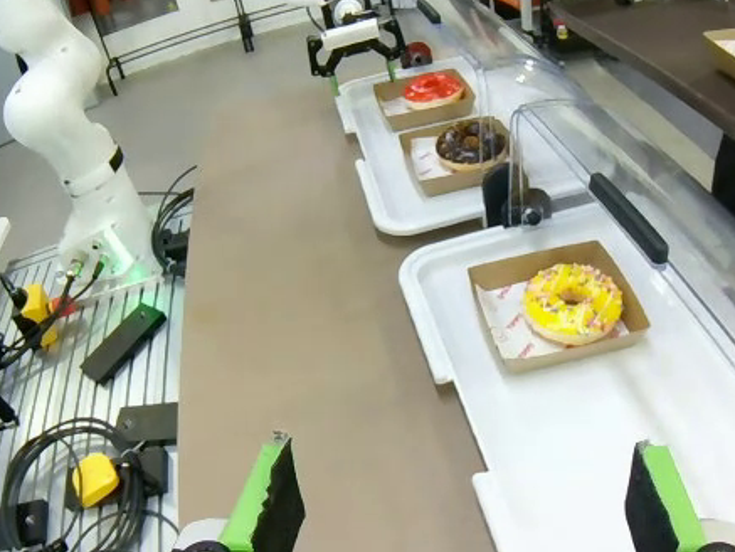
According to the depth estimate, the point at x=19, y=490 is 71.1 centimeters from the camera.
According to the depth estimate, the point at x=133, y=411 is 77.9 centimeters from the camera.
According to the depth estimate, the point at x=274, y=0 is 384.9 centimeters from the camera.
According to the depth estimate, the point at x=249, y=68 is 350.9 centimeters from the camera.
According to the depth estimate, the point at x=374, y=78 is 103.3 centimeters from the camera.
